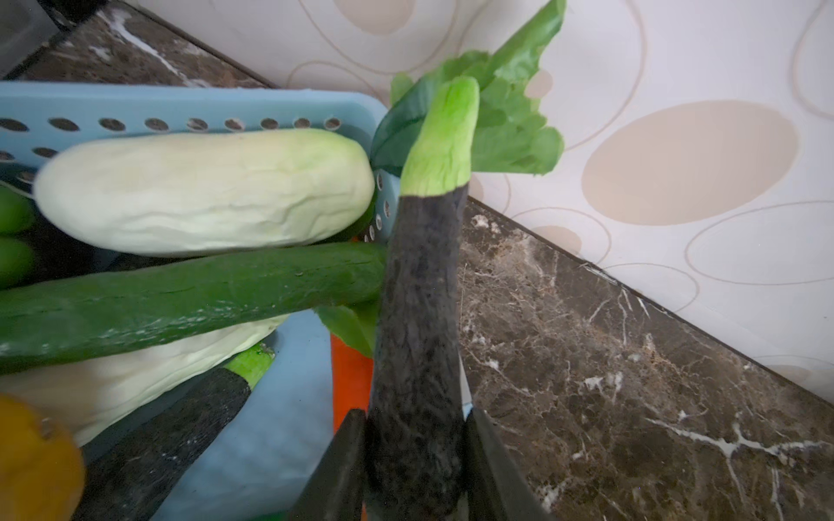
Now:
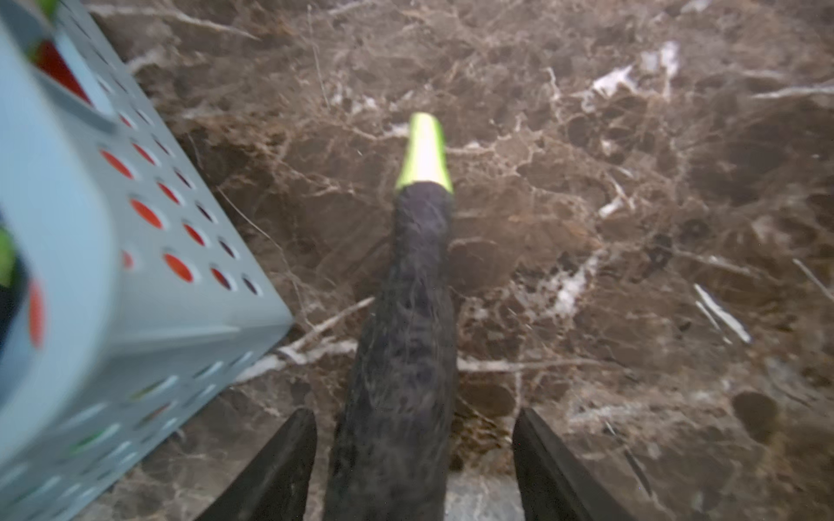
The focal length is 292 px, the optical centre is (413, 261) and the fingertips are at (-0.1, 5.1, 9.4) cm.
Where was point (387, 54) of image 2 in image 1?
[497, 313]
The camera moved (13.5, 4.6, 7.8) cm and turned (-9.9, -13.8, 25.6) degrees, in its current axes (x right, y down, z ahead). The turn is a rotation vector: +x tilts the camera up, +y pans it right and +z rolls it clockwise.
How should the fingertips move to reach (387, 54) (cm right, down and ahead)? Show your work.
In image 1: (497, 313)
Lens distortion: small
With the camera's turn undone = (497, 313) rotated by (9.9, 13.8, -25.6) degrees = (583, 204)
Parallax in x = 583 − 387 = 196 px
Pixels from centre = 583 − 413 = 170 px
Depth = (focal length × move right − pixels from centre × move ahead) / parallax = (292 × 13.5 − 170 × 7.8) / 196 = (3942 − 1326) / 196 = 2616 / 196 = 13.3 cm
Right of the camera ≈ -1.2 cm
Down from the camera ≈ -8.9 cm
Offset = (right, down, depth) − fingertips = (-1.2, -8.9, 13.3) − (-0.1, 5.1, 9.4) = (-1.1, -14.0, 3.9) cm
Is that point where the fingertips would close? no
